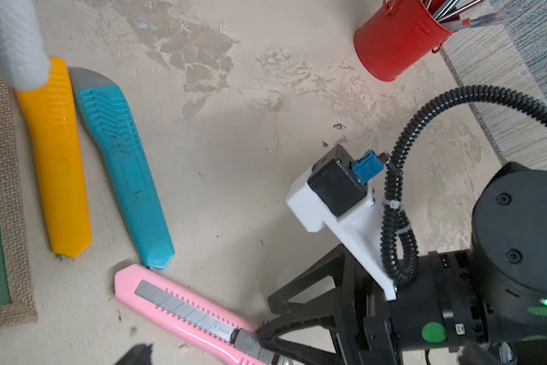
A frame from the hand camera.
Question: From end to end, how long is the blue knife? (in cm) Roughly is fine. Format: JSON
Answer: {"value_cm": 16}

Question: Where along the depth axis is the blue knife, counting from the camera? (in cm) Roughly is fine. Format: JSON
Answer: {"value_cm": 28}

